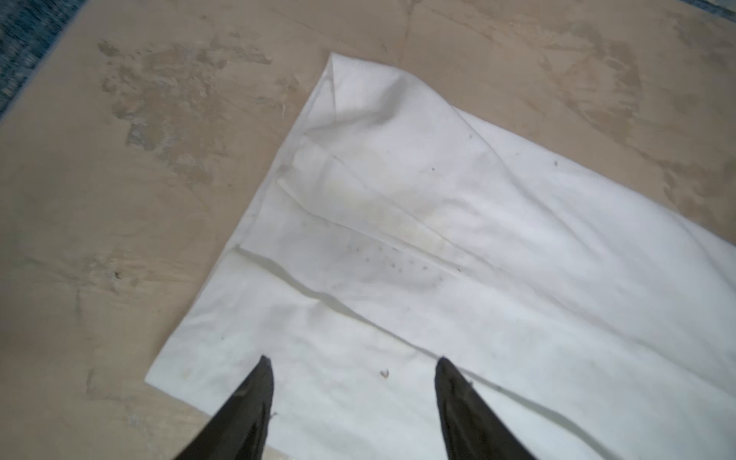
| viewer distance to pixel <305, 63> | 8.6 inches. |
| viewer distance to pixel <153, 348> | 6.7 inches. |
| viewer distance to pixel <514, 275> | 7.5 inches. |
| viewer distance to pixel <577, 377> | 7.1 inches. |
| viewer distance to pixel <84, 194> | 7.3 inches. |
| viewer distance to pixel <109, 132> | 7.7 inches. |
